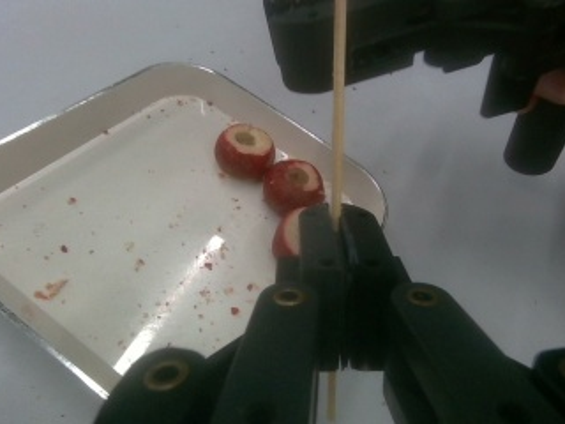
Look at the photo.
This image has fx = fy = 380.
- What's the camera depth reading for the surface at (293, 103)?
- That's 25.0 cm.
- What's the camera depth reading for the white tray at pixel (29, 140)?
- That's 16.8 cm.
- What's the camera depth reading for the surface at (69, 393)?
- That's 13.3 cm.
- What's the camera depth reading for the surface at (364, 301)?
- That's 7.6 cm.
